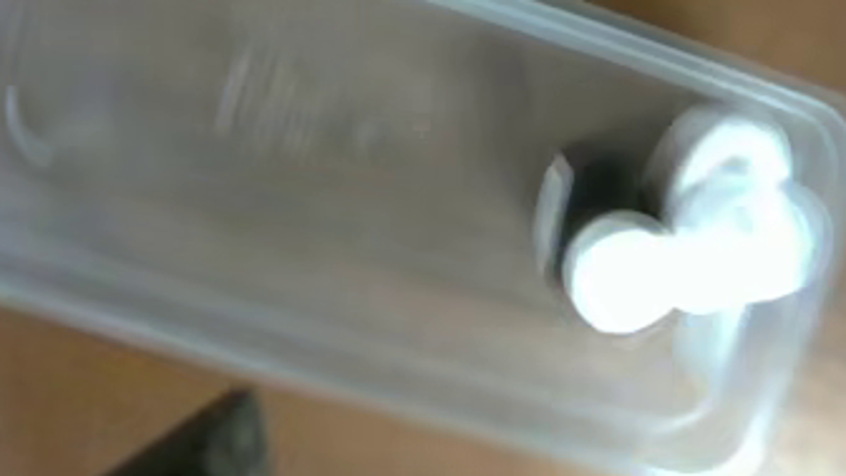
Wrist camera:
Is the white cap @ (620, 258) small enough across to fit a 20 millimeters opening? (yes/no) No.
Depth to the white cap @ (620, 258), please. About 233 millimeters from the camera.
